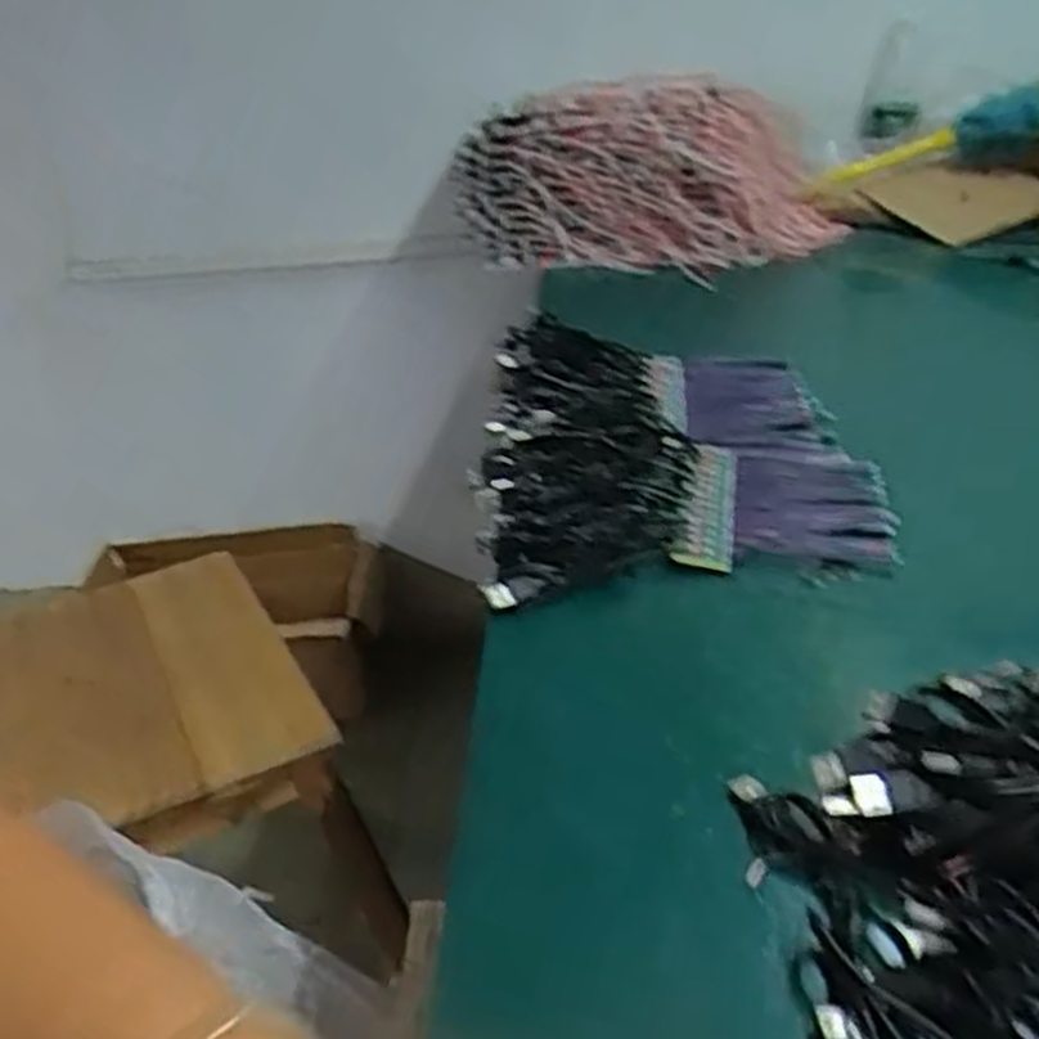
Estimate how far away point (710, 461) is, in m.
0.699
